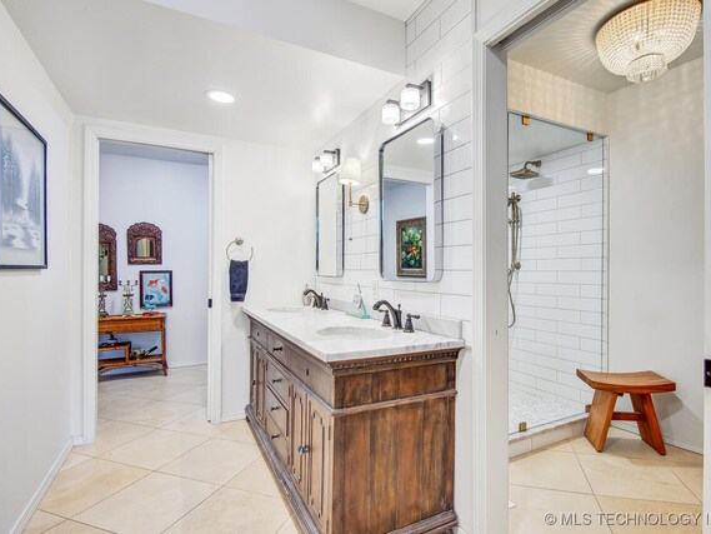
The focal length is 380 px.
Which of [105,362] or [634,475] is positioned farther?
[105,362]

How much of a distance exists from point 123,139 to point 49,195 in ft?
2.69

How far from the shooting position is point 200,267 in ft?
16.0

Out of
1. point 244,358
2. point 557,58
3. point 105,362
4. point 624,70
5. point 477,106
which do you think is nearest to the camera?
point 477,106

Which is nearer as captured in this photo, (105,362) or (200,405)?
(200,405)

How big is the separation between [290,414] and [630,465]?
210 cm

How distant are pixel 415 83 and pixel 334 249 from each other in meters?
1.40

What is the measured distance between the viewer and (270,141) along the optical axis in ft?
10.6

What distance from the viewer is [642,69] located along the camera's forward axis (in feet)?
6.24

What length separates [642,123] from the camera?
265cm

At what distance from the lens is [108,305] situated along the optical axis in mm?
4427

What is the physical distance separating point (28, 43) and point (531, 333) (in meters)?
3.83

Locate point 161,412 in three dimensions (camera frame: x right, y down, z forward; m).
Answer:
(-1.66, 1.24, 3.33)

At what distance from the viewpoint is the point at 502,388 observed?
5.38ft

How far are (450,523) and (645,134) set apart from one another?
2845 millimetres

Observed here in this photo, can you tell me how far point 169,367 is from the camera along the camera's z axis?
4695 mm

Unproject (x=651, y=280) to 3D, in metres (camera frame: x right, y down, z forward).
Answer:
(2.10, 0.10, 2.59)

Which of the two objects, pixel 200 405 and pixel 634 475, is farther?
pixel 200 405

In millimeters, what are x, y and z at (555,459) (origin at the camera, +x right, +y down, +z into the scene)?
(1274, 1223, 2352)

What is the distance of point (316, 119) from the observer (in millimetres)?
2758

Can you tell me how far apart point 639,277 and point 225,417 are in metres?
3.35

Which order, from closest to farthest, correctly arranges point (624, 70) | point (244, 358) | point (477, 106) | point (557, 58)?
point (477, 106) < point (624, 70) < point (557, 58) < point (244, 358)

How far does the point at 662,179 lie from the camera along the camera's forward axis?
2.54m
